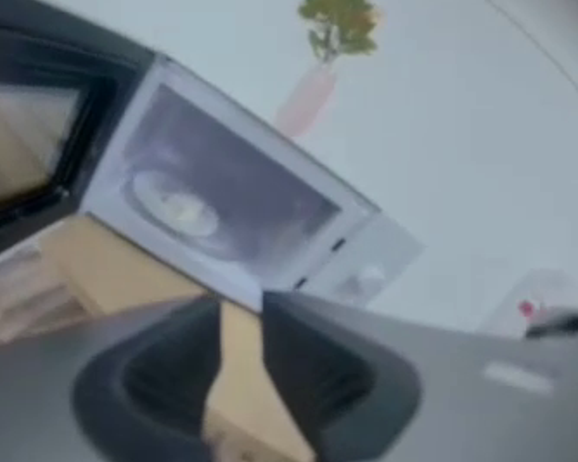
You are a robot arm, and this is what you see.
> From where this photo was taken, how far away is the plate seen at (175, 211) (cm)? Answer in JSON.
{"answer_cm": 35.8}
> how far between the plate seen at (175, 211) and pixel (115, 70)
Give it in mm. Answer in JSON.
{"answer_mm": 223}
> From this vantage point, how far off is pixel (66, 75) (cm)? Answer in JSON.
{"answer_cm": 12.5}
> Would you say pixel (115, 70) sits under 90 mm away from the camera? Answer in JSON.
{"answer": false}
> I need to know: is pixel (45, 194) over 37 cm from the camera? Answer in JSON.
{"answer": false}
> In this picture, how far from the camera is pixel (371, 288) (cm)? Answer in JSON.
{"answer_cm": 36.4}
